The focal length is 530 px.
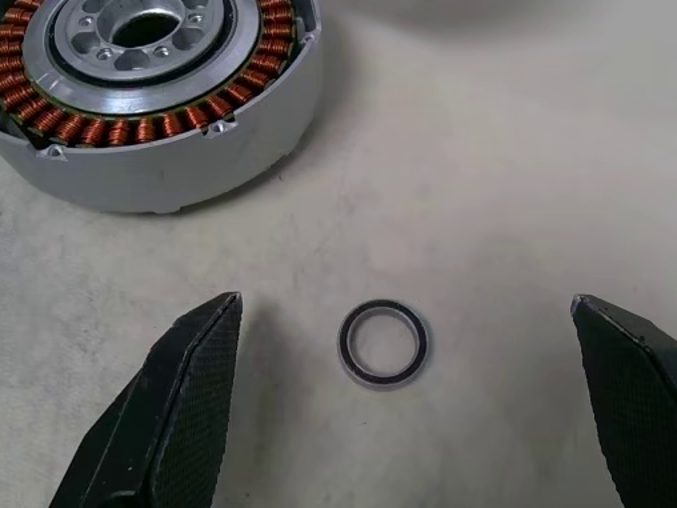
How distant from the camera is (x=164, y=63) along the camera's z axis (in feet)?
0.389

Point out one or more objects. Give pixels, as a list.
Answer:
- small dark-edged metal ring (381, 343)

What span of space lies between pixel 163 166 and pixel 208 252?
0.077 feet

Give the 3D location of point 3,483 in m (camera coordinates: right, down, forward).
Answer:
(-0.064, 0.044, 0.102)

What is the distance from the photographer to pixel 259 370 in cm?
11.2

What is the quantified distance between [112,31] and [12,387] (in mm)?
86

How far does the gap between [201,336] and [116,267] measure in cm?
5.1

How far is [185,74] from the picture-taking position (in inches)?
4.66

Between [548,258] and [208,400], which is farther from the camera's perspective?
[548,258]

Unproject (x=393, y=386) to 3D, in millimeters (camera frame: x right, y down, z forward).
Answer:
(12, 28, 111)

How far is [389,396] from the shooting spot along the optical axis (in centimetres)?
11.0

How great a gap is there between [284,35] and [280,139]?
26 mm

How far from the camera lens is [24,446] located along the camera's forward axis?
105 millimetres

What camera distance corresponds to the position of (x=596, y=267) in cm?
12.3

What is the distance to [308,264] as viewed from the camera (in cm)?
12.4

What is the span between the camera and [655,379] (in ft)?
0.241

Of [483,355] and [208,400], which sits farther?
[483,355]
